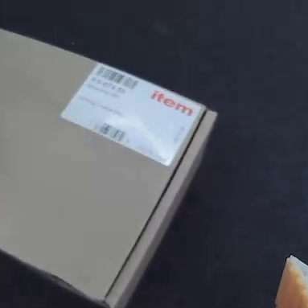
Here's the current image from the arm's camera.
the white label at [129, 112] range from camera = 24.3 cm
